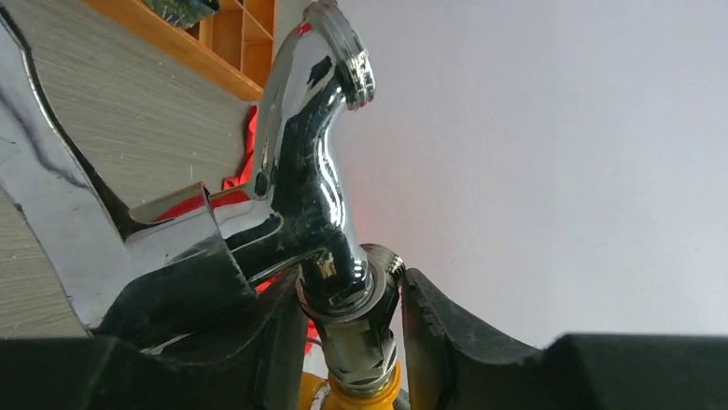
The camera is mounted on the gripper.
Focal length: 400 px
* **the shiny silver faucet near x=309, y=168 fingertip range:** 6.4 centimeters
